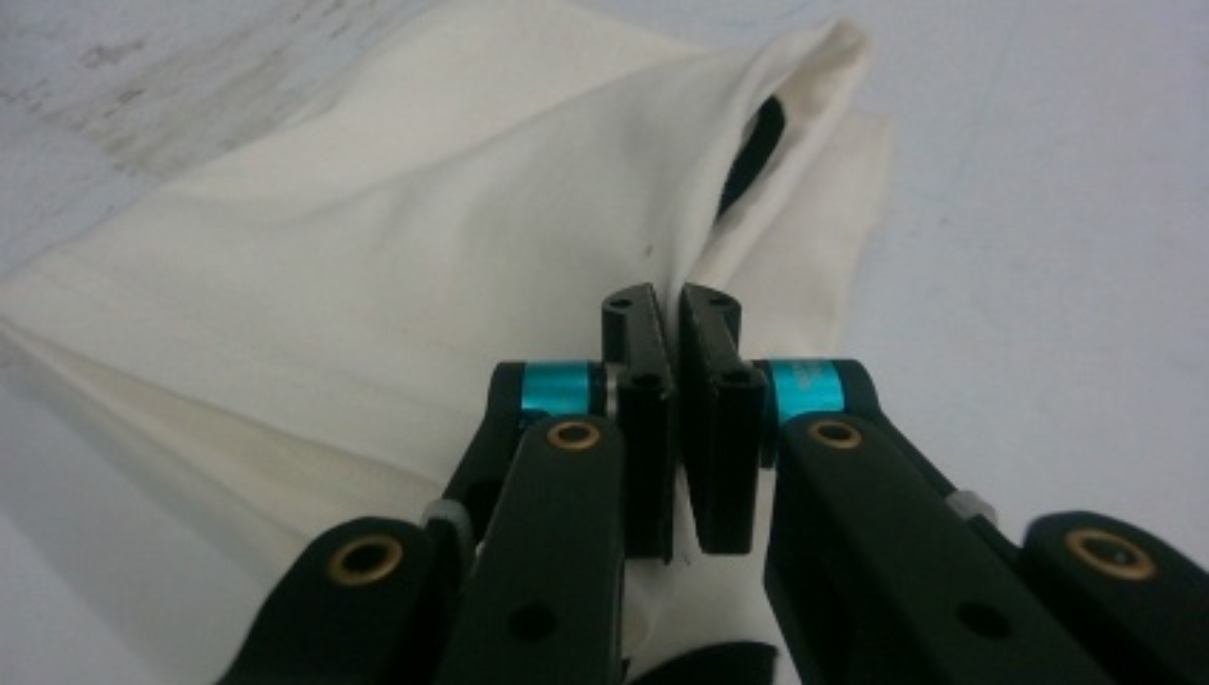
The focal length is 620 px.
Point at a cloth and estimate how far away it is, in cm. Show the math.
Position in the image: (269, 329)
Opposite edges: (64, 408), (852, 90)
Span in pixels = sqrt((852 - 64)^2 + (408 - 90)^2) = 850 px
Physical span: about 22.3 cm
Depth = focal length * physical span / span in pixels = 620 * 22.3 / 850 = 16.3 cm
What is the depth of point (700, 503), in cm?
8.6
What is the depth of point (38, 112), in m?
0.212
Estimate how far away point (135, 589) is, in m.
0.126
